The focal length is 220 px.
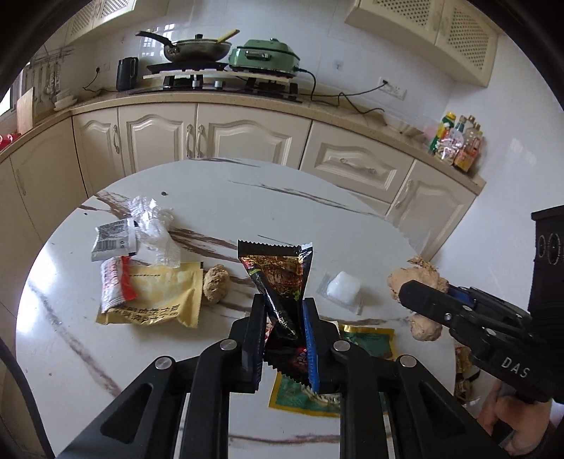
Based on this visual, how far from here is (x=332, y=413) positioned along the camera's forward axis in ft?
0.43

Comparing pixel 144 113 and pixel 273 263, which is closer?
pixel 273 263

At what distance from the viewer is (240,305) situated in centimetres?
18.9

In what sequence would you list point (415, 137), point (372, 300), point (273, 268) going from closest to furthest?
point (273, 268), point (372, 300), point (415, 137)

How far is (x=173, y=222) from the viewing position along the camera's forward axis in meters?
0.24

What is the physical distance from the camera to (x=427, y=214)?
830mm

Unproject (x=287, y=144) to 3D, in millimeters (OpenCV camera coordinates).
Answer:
(12, -346, 705)

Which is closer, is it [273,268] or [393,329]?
[273,268]

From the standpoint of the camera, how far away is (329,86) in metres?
0.96

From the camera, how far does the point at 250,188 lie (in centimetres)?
33.1

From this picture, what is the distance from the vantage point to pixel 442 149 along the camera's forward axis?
72.6 cm

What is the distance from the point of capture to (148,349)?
0.14 meters

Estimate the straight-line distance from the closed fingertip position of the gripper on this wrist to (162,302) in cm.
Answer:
10.2

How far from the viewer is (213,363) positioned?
0.215 ft

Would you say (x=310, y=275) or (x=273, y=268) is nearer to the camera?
(x=273, y=268)

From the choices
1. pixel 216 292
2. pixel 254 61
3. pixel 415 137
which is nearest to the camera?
pixel 216 292

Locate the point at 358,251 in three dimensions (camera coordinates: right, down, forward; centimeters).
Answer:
(9.5, 0.5, 27.6)

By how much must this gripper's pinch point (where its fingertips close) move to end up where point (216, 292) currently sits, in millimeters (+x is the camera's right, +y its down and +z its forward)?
(-56, 3, 48)

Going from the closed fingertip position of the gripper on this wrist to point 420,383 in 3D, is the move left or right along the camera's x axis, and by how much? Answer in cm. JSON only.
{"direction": "right", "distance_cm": 4.6}

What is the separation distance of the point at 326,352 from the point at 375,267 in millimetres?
210

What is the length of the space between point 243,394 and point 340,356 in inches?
4.14

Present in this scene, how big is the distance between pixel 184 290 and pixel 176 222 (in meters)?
0.11

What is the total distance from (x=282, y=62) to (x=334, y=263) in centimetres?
74.2

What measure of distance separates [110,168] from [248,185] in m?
0.93

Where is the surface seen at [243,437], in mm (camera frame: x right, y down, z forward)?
(-28, 131, 110)

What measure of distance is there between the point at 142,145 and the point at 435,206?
4.118 ft

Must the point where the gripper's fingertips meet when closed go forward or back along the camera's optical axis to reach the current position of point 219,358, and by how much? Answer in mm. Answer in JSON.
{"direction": "back", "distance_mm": 62}
